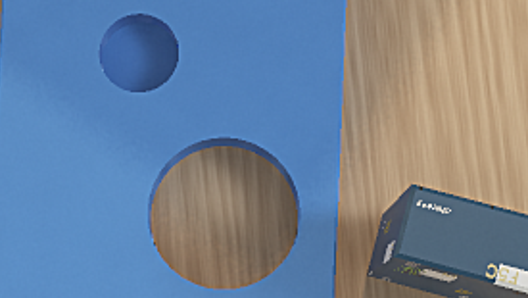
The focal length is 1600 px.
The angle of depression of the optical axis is 82°.
